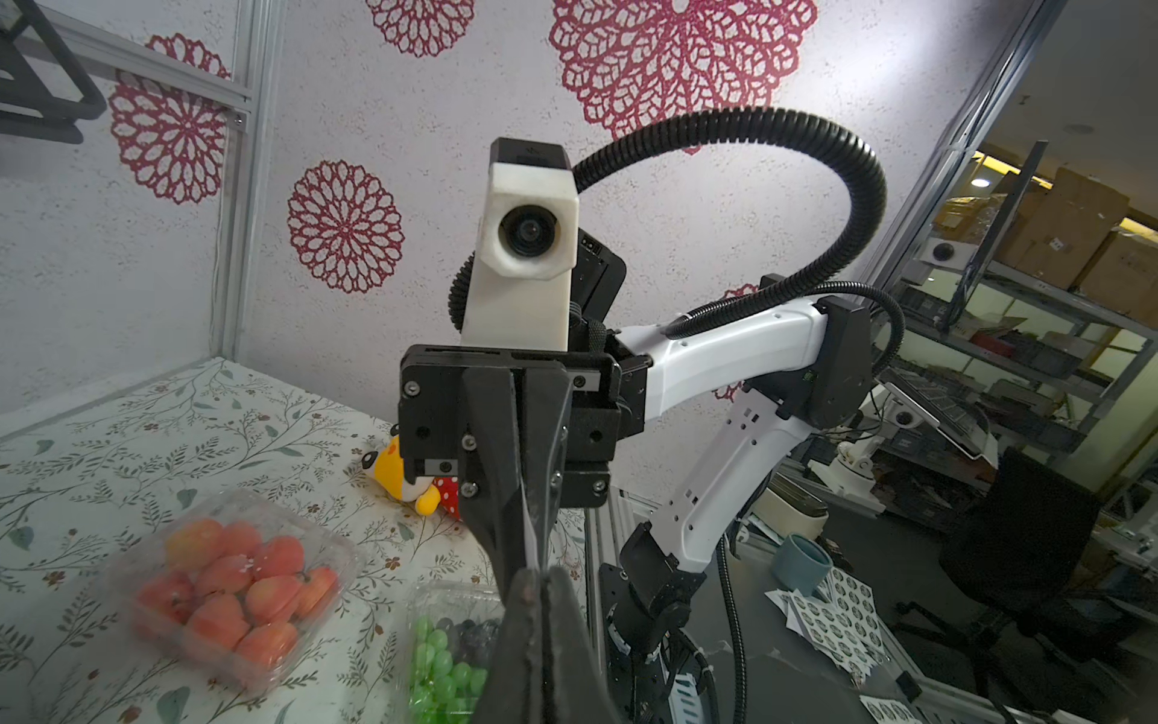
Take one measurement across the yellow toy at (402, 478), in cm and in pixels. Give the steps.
True size ~ 11.1 cm
Edge pixels: (378, 451), (433, 512)
Size in pixels = sqrt((433 - 378)**2 + (512 - 451)**2) = 82 px
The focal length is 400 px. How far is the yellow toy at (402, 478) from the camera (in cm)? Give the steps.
Distance = focal length * true size / size in pixels = 400 * 11.1 / 82 = 54.1 cm
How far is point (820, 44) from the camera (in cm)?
57.1
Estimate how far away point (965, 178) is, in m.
0.59
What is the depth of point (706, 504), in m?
0.42
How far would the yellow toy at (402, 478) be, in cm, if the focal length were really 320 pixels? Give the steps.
Distance = focal length * true size / size in pixels = 320 * 11.1 / 82 = 43.3 cm
